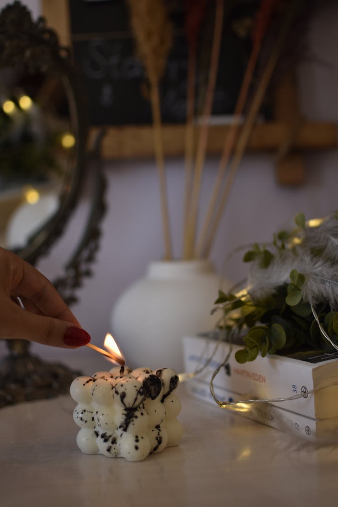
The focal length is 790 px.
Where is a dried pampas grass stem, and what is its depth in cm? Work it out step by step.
Position in the image: (248, 126)
Opposite edges: (204, 254), (289, 12)
Apparent size = √((289 - 204)² + (254 - 12)²) = 256 px
Actual size ≈ 27.2 cm
Depth = focal length × actual size / apparent size = 790 × 27.2 / 256 = 83.9 cm
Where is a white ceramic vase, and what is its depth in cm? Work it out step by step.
Position in the image: (165, 312)
Opposite edges: (125, 355), (211, 262)
Apparent size = √((211 - 125)² + (355 - 262)²) = 127 px
Actual size ≈ 11.6 cm
Depth = focal length × actual size / apparent size = 790 × 11.6 / 127 = 72.2 cm
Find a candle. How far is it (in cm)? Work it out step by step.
Position in the image: (127, 412)
Opposite edges: (73, 415), (180, 409)
Apparent size = √((180 - 73)² + (415 - 409)²) = 107 px
Actual size ≈ 7.0 cm
Depth = focal length × actual size / apparent size = 790 × 7.0 / 107 = 51.7 cm
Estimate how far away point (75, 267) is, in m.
0.730
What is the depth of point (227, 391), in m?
0.602
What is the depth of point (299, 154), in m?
0.897
